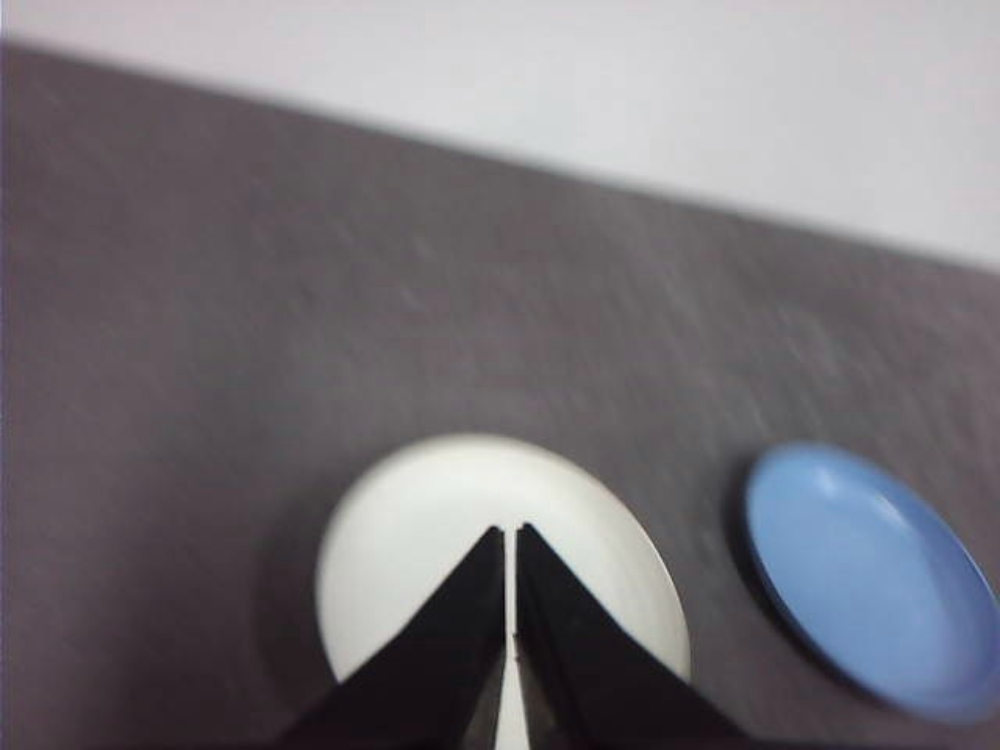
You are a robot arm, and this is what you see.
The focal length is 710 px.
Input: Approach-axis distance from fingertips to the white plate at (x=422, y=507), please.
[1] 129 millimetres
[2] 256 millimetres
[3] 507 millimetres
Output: 2
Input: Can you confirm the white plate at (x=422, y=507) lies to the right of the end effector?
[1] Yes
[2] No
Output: 2
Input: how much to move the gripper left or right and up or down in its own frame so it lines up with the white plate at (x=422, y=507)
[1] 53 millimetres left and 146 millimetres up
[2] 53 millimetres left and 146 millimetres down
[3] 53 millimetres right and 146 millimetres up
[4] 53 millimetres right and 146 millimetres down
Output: 2
